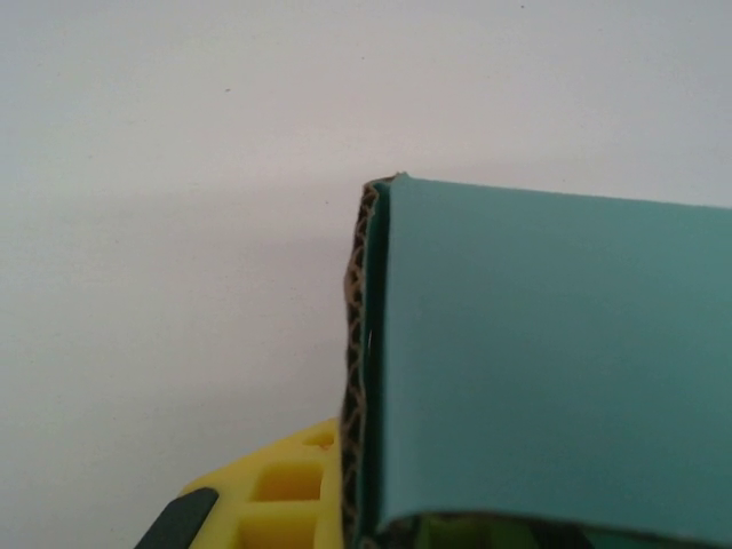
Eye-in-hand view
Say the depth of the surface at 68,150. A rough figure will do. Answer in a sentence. It's 21 cm away.
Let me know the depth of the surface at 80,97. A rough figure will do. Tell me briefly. 24 cm.
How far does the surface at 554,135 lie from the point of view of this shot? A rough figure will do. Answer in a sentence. That's 21 cm.
